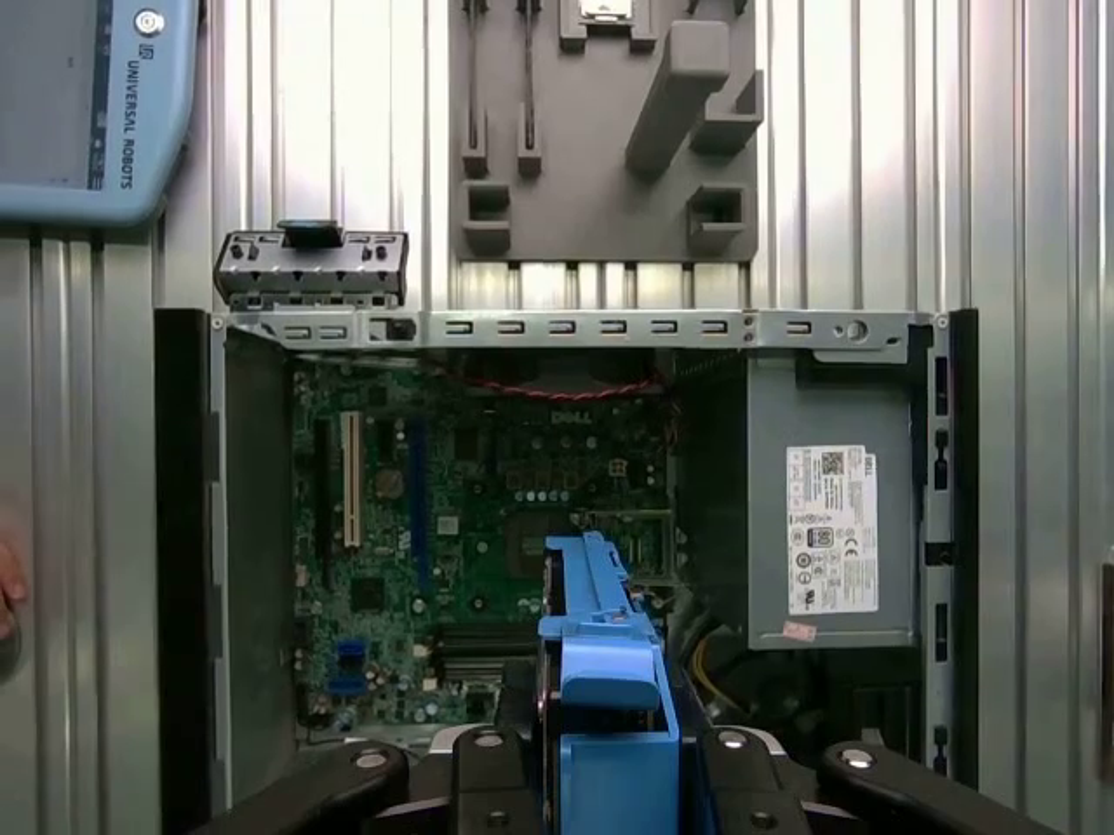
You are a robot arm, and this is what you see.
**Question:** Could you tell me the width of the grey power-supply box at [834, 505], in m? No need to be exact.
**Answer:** 0.08 meters.

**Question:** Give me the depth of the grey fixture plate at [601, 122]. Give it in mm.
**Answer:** 463 millimeters.

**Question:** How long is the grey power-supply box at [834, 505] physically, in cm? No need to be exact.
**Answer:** 12 centimeters.

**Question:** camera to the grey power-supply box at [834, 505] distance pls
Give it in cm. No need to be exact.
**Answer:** 32 centimeters.

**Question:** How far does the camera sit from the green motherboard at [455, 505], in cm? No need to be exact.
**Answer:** 45 centimeters.

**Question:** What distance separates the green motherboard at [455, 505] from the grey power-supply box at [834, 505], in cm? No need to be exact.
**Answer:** 24 centimeters.

